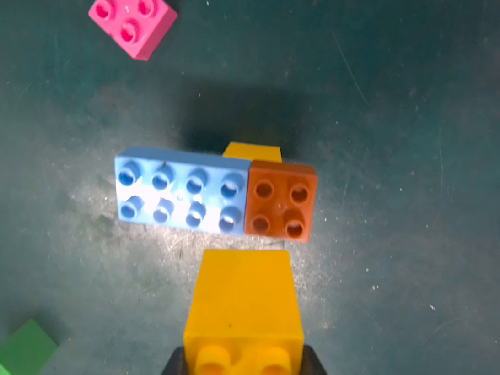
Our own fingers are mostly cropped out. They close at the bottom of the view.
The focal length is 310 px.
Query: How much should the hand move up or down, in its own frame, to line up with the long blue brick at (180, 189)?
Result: 0.9 in up
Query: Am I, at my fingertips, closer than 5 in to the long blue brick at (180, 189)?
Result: yep
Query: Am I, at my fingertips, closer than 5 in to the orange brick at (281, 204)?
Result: yep
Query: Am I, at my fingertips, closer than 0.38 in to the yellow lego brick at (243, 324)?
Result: nope
